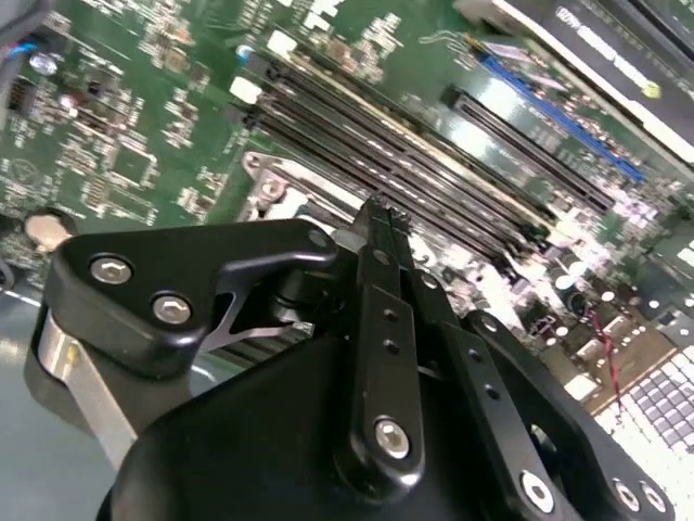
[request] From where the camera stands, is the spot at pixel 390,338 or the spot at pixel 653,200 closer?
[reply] the spot at pixel 390,338
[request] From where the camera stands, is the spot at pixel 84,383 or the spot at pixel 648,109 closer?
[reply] the spot at pixel 84,383
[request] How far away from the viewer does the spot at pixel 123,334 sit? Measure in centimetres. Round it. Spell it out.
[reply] seven centimetres
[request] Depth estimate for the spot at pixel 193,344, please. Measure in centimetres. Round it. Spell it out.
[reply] seven centimetres
